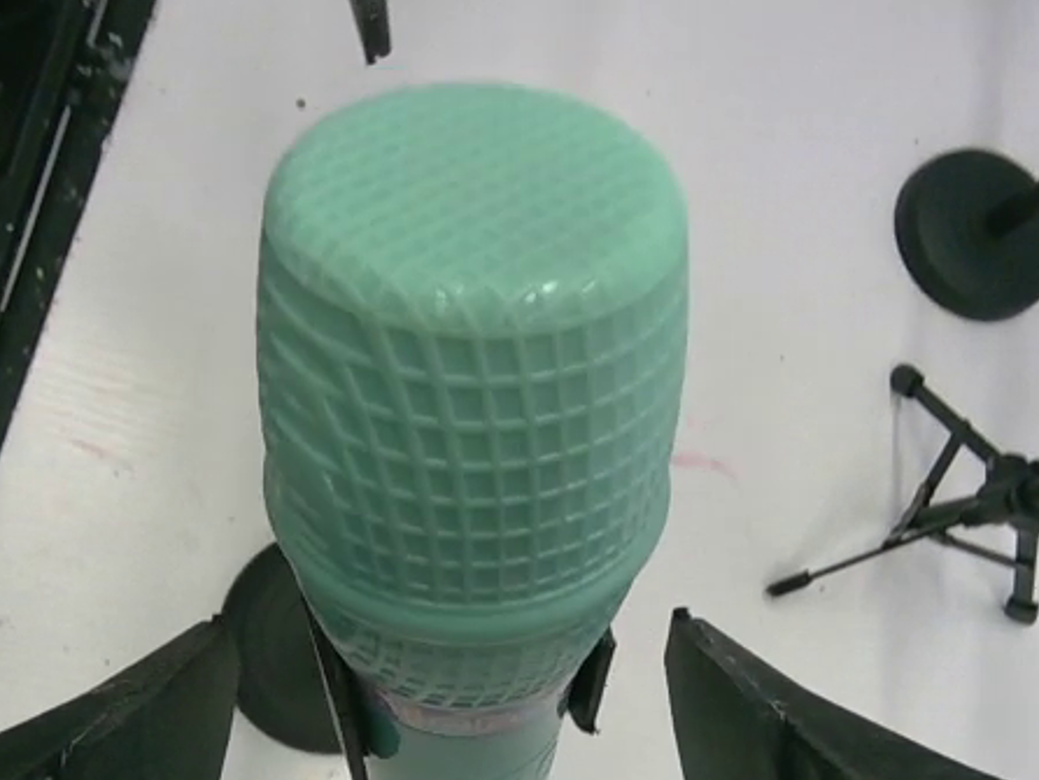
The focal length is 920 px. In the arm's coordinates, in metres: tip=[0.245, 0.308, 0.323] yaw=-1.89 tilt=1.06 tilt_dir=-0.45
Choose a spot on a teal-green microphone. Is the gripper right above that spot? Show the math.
Teal-green microphone: pixel (474, 250)
Spot straight below the gripper: (451, 642)
Error right in the image ≈ -0.012 m (as if seen from straight overhead; perspective puts the point's pixel right of the landing spot)
Error up in the image ≈ 0.029 m
Image right, in the arm's axes = (cos(yaw), sin(yaw)) = (cos(-1.89), sin(-1.89)) = (-0.314, -0.949)
Image up, in the arm's axes = (-sin(yaw), cos(yaw)) = (0.949, -0.314)
Move = error right * image right + error up * image up = -0.012 * (-0.314, -0.949) + 0.029 * (0.949, -0.314) = (0.031, 0.002) m
Target = tip + move = (0.245, 0.308) + (0.031, 0.002) = (0.276, 0.310) m
Length of the move = sqrt(0.031^2 + 0.002^2) = 0.031 m
Lined up (within 0.02 m)? 0.031 >= 0.02, so no
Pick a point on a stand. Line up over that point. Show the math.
Stand: pixel (1019, 494)
Spot straight below the gripper: (451, 642)
Error right in the image ≈ 0.309 m
Error up in the image ≈ 0.077 m
Image right, in the arm's axes = (cos(yaw), sin(yaw)) = (cos(-1.89), sin(-1.89)) = (-0.314, -0.949)
Image up, in the arm's axes = (-sin(yaw), cos(yaw)) = (0.949, -0.314)
Move = error right * image right + error up * image up = 0.309 * (-0.314, -0.949) + 0.077 * (0.949, -0.314) = (-0.024, -0.317) m
Target = tip + move = (0.245, 0.308) + (-0.024, -0.317) = (0.221, -0.009) m
Length of the move = sqrt((-0.024)^2 + (-0.317)^2) = 0.318 m
Lined up before the move (within 0.02 m)? 0.318 >= 0.02, so no
